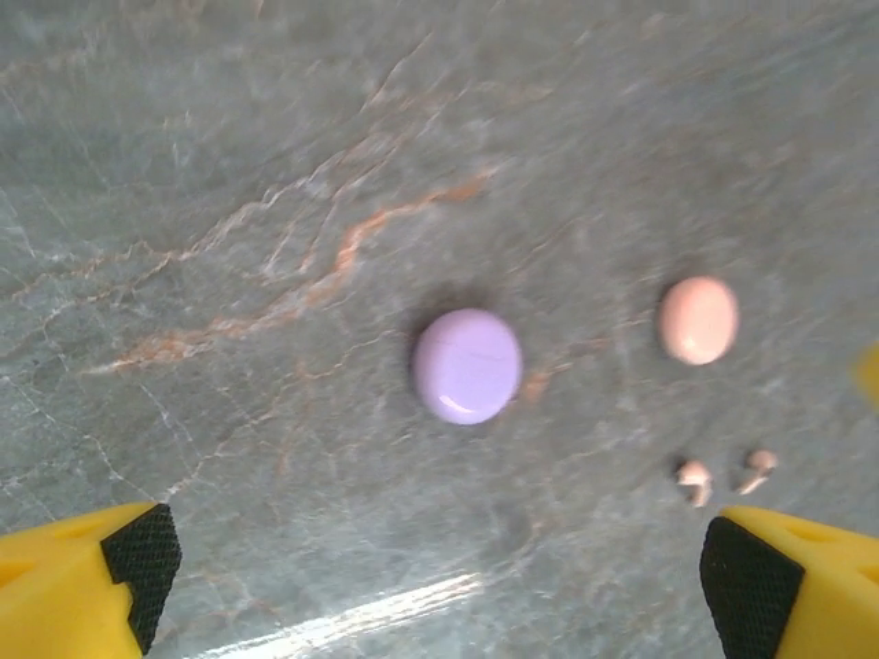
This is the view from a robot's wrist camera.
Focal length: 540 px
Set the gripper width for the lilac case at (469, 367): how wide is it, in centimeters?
Looks like 4.9 centimeters.

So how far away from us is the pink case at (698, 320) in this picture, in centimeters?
Estimated at 29.5 centimeters.

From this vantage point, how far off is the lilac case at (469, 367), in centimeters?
It's roughly 22.3 centimeters from the lens.

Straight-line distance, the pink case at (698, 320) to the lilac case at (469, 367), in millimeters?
150 millimeters

